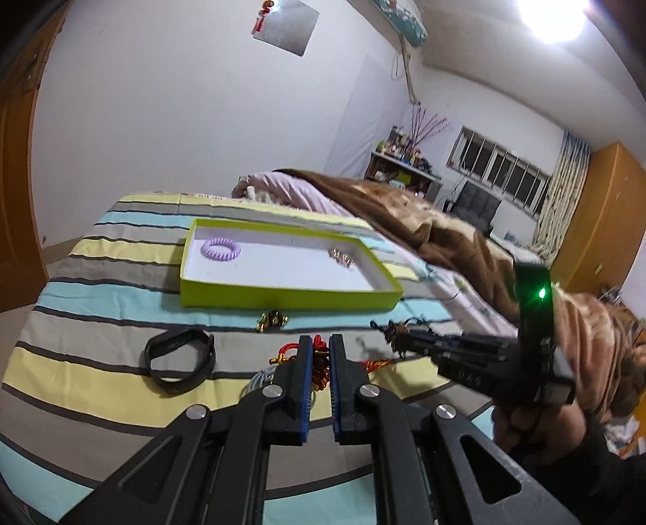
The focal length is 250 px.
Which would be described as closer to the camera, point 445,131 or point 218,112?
point 218,112

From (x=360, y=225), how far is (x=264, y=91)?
3.892 ft

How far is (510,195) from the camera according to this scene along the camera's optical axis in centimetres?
188.9

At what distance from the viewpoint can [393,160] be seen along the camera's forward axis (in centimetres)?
225.7

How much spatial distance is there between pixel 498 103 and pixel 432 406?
299.7 centimetres

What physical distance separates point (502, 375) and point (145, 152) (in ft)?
4.643

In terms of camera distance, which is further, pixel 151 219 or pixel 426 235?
pixel 426 235

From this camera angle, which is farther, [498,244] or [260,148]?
[498,244]

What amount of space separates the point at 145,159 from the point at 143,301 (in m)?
1.149

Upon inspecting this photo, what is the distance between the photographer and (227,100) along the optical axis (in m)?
1.027

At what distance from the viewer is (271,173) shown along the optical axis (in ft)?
2.567

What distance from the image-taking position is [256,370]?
0.201 metres

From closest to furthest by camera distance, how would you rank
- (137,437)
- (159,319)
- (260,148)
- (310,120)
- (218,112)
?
(137,437)
(159,319)
(218,112)
(260,148)
(310,120)

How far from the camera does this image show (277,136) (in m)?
1.430

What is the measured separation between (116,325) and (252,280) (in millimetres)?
171

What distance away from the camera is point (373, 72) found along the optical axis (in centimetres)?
157.4

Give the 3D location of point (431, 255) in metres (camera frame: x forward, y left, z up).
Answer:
(0.704, -0.342, 0.068)

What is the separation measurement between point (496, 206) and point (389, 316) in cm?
241.7

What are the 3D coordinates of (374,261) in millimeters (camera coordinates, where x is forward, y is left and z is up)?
(394, -89, 26)

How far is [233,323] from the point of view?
235 mm

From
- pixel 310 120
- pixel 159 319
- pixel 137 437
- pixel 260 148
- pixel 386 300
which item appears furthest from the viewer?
pixel 310 120

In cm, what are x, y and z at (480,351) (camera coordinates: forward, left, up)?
(19.4, -15.5, -7.2)

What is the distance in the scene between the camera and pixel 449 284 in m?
0.586
